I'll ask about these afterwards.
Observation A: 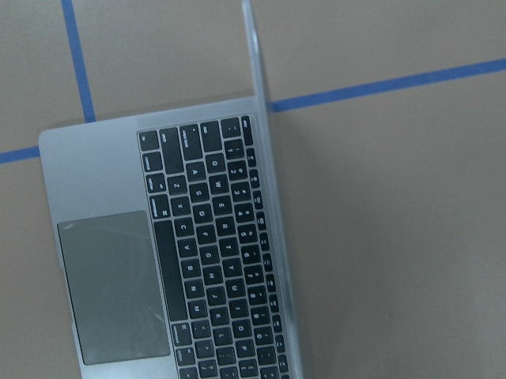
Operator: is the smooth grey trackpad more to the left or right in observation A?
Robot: Left.
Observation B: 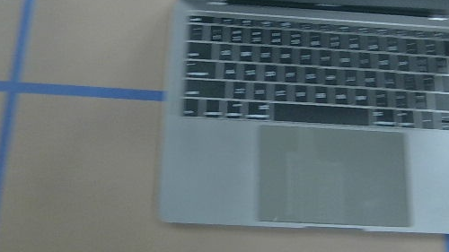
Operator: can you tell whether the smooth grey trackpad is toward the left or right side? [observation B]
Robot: Right.
